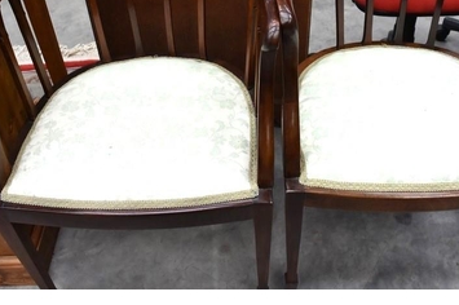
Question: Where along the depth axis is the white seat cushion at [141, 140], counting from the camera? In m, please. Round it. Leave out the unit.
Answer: 1.21

